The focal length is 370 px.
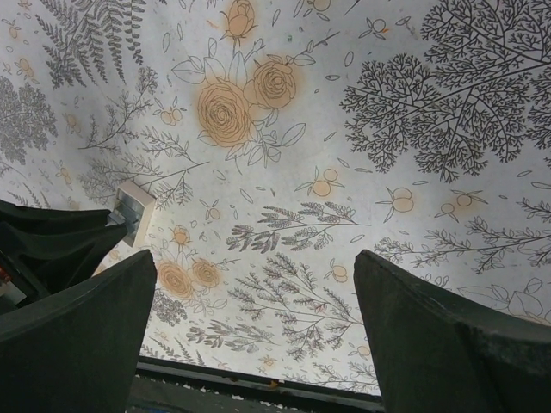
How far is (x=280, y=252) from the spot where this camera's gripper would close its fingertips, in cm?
12.0

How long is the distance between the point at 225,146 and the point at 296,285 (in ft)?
0.369

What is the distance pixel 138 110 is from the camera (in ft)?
0.875

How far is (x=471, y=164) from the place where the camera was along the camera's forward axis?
0.188m

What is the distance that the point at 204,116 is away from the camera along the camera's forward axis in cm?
24.4

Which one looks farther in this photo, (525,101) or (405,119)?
(405,119)

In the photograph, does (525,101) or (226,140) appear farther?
(226,140)

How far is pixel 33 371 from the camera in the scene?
66 mm

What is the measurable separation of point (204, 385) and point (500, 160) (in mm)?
361

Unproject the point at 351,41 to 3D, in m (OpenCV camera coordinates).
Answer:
(0.037, -0.082, 0.187)

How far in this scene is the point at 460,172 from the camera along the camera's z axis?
192 mm

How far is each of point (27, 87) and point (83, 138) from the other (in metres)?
0.071

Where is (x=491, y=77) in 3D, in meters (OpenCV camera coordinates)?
(0.095, -0.057, 0.169)

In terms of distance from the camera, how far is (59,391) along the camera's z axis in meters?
0.075

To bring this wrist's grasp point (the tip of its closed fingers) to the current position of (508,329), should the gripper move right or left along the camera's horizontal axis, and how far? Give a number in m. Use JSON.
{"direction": "right", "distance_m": 0.052}

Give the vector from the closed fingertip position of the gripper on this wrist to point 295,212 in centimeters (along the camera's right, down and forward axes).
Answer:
(2.2, -1.6, 9.8)

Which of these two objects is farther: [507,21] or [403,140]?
[403,140]

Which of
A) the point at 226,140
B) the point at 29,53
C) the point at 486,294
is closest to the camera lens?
the point at 486,294

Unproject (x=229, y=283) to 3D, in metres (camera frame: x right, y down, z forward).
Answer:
(-0.039, 0.064, 0.306)

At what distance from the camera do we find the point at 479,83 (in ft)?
0.563

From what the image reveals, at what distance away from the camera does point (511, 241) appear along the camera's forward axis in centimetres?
19.6

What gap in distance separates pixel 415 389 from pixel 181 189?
0.226m

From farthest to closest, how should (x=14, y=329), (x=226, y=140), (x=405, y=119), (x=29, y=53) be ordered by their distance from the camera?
(x=29, y=53)
(x=226, y=140)
(x=405, y=119)
(x=14, y=329)

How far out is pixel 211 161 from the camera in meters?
0.258

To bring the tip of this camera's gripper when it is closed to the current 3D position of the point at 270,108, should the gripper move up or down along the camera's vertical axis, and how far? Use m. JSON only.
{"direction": "up", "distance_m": 0.078}

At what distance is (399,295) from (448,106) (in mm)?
117
